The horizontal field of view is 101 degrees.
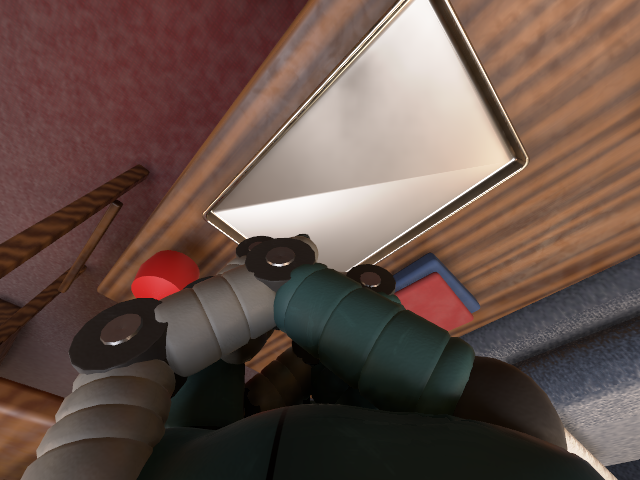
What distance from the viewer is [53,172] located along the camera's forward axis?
1.065 metres

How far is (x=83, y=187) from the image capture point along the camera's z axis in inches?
43.30

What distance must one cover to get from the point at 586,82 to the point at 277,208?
1.824 feet

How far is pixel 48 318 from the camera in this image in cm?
157.9

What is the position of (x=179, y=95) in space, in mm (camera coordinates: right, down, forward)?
(-476, -489, 904)

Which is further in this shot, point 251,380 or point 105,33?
point 105,33

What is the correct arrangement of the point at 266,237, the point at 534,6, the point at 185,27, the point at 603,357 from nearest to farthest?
the point at 266,237 < the point at 534,6 < the point at 603,357 < the point at 185,27

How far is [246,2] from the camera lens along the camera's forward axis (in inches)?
30.17

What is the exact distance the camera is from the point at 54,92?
35.57 inches

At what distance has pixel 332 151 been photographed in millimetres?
481

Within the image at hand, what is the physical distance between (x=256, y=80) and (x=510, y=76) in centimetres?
40.1

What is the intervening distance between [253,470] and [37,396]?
28.57 inches

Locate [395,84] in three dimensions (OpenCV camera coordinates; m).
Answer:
(0.119, -0.245, 0.421)

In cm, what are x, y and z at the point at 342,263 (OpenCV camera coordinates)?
(5.3, 5.5, 62.9)

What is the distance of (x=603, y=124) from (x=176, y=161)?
1.194 m

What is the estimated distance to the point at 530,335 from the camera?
27.71 inches

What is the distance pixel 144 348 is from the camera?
0.046 meters

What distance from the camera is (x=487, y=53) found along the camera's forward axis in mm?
403

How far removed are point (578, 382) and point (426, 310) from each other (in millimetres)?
383

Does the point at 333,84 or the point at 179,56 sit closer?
the point at 333,84

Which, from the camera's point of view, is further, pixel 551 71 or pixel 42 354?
pixel 42 354

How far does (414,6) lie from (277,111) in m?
0.243

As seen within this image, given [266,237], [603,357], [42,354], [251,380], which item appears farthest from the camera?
[42,354]
